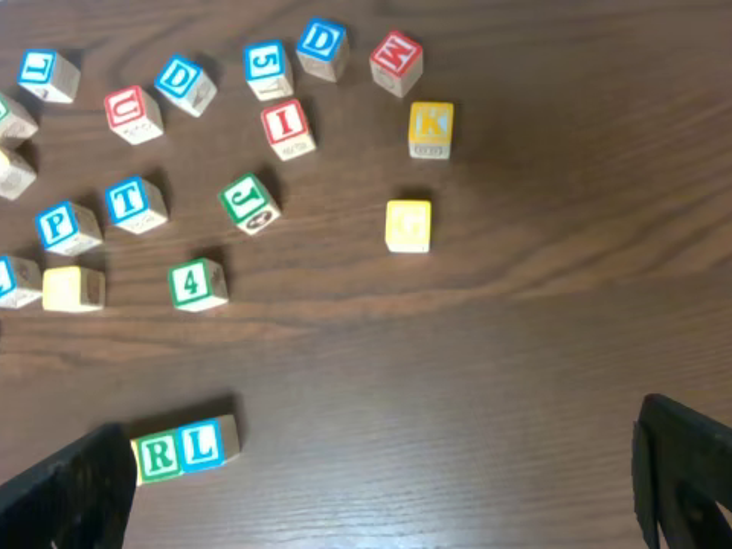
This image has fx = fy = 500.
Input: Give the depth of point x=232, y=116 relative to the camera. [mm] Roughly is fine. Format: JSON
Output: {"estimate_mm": 406}
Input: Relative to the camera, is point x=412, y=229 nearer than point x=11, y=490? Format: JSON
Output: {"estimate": false}
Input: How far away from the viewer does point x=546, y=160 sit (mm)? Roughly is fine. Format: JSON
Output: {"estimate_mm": 366}
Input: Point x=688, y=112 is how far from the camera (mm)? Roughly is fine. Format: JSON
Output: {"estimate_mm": 359}
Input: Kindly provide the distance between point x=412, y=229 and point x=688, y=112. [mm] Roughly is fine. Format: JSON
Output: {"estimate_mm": 225}
